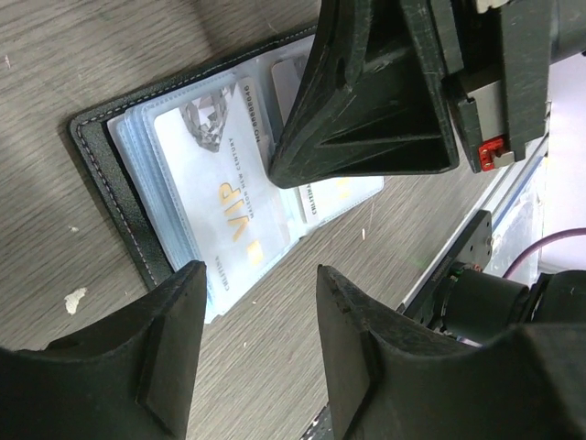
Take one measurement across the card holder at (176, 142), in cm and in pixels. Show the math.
Real size ≈ 9.6 cm
Edges: (188, 73), (275, 264)
Apparent size = √((275 - 188)² + (264 - 73)²) = 210 px
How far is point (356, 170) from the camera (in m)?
0.17
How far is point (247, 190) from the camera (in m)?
0.17
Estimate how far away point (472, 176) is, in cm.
37.6
